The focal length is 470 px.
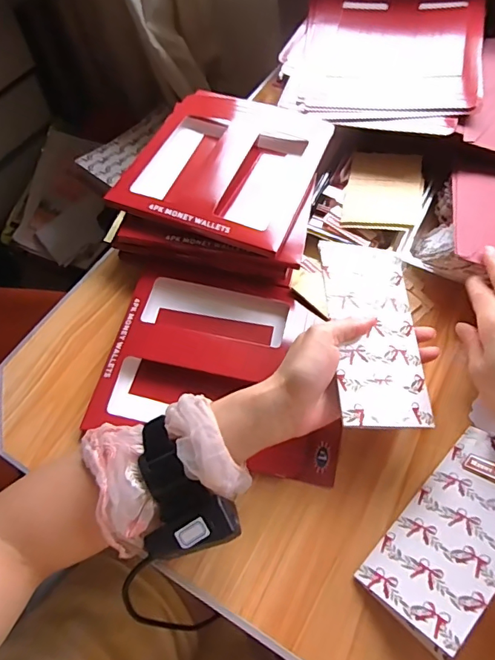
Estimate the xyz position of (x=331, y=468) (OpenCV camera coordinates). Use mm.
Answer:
(75, 124, 420)

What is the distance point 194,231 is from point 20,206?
85.8cm

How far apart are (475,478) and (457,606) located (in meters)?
0.106

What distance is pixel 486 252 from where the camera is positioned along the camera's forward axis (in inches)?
17.33

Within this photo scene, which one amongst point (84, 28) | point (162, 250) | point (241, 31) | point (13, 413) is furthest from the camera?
point (84, 28)

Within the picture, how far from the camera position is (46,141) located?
1173 mm

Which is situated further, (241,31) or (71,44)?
(71,44)

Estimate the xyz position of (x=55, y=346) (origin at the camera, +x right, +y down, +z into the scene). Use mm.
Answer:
(-199, 17, 486)

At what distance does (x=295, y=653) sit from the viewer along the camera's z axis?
35.4 cm

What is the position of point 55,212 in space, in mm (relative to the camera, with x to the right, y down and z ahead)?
(-484, -296, 1183)

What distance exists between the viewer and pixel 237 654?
0.527 m

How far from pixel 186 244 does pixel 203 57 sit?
666 millimetres

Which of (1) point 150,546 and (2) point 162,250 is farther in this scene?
(2) point 162,250

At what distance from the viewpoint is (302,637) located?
0.358 m

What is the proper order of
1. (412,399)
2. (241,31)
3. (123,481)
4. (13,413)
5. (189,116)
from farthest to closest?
1. (241,31)
2. (189,116)
3. (13,413)
4. (412,399)
5. (123,481)

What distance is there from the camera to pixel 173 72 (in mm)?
913

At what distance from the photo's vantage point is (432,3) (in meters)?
0.607

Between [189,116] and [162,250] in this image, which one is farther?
[189,116]

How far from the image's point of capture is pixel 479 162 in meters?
0.529

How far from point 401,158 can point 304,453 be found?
384mm

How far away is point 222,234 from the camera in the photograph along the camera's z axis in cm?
47.7

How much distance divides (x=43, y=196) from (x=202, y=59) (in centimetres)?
51.5

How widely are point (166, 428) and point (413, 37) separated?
573 mm
